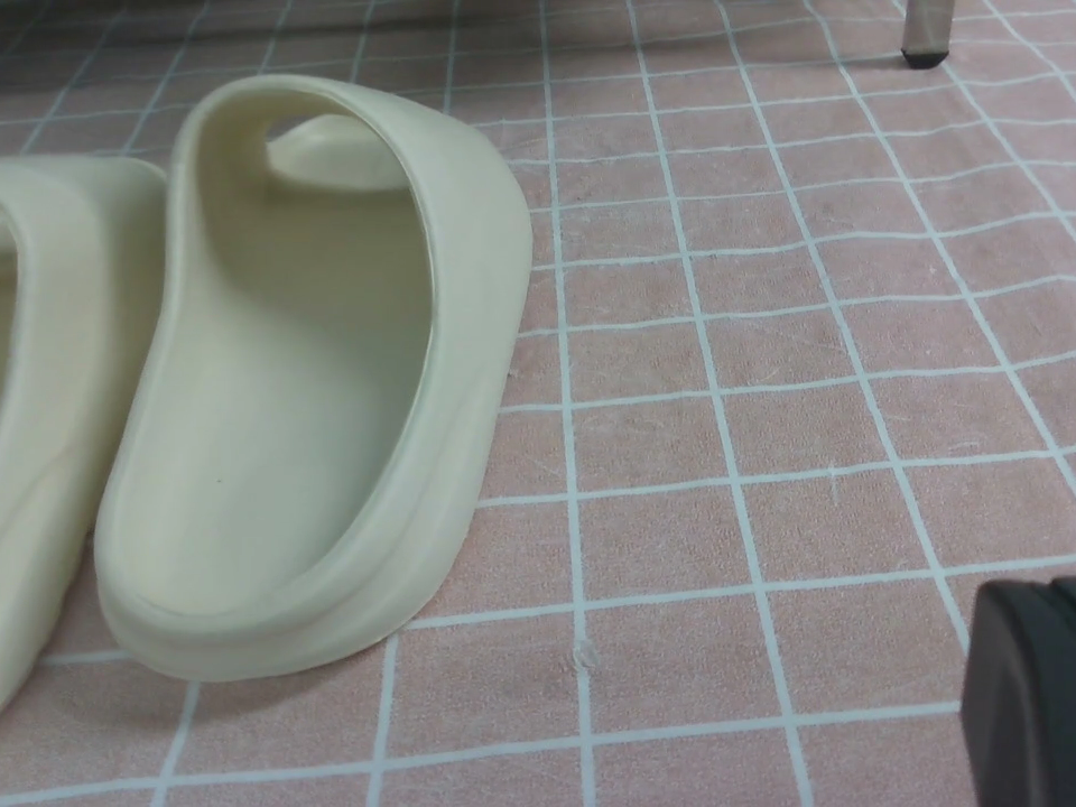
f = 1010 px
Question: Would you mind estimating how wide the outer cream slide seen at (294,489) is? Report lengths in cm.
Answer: 9.9 cm, roughly.

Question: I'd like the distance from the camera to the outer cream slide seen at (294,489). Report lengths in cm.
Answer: The depth is 28.5 cm.

